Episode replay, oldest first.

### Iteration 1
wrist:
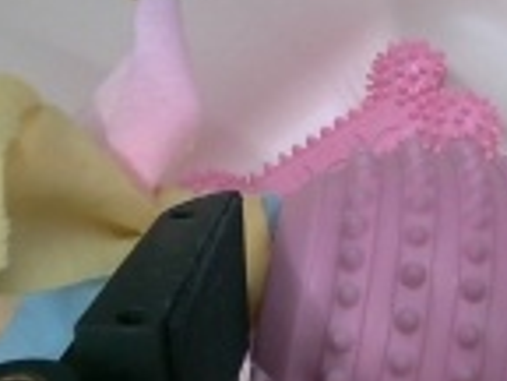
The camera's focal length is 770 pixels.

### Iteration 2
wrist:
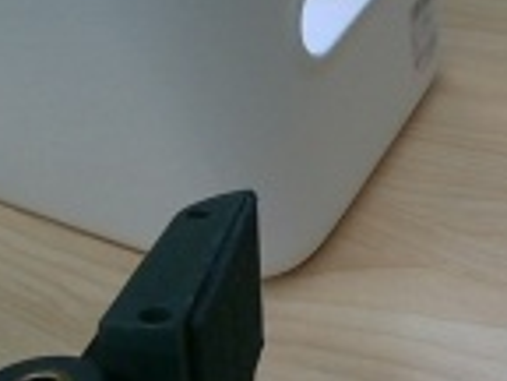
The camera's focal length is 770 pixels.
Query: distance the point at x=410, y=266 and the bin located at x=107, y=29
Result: About 5.7 inches
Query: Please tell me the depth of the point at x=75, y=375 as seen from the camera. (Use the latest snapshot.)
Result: About 2.9 inches
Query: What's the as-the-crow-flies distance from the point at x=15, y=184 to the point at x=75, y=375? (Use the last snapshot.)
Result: About 11.2 inches
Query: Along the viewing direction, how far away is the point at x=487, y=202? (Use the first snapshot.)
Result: About 4.0 inches
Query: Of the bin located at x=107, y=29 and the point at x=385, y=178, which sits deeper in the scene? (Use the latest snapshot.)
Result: The point at x=385, y=178
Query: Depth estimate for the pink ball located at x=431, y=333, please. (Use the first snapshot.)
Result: About 3.7 inches
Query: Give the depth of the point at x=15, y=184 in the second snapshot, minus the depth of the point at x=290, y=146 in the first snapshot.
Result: 2.5 inches
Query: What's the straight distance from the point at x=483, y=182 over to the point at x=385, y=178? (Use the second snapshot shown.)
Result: About 1.7 inches
